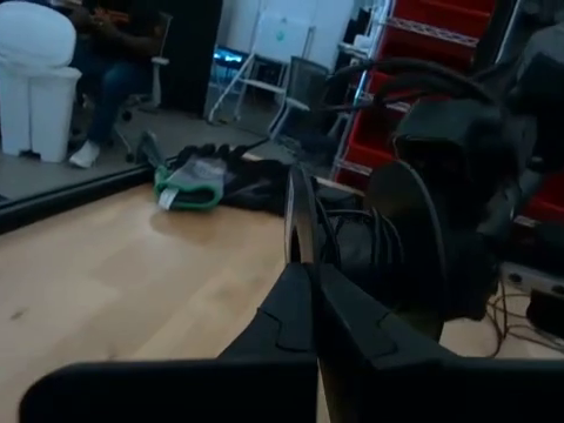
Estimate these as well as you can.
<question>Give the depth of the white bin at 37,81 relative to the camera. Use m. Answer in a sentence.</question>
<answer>The white bin at 37,81 lies at roughly 2.267 m from the camera.</answer>
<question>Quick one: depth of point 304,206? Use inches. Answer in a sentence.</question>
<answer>Point 304,206 sits 4.9 in from the camera.</answer>
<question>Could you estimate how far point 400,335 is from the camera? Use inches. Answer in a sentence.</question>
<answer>Looking through the camera, point 400,335 is about 2.6 in away.</answer>
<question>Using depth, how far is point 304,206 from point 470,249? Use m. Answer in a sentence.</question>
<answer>distance from point 304,206 to point 470,249 is roughly 0.115 m</answer>
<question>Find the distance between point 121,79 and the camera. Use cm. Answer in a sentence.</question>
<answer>Point 121,79 appears at a camera distance of 260.8 cm.</answer>
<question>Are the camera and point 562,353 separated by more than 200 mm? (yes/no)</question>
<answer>yes</answer>
